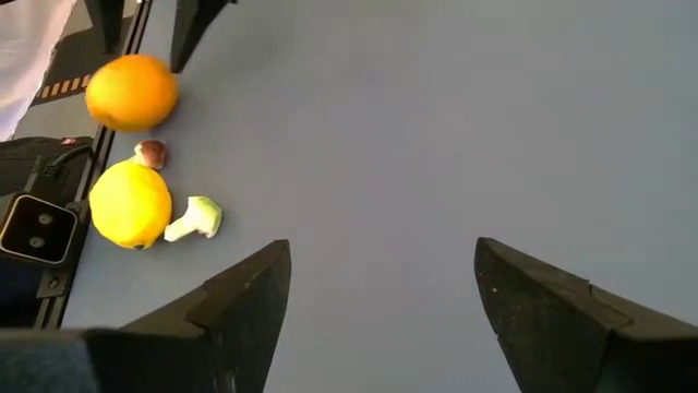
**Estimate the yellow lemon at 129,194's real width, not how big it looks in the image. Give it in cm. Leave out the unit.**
5.5

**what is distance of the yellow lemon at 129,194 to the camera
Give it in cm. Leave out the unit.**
23.8

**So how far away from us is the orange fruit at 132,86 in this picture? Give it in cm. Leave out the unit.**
28.1

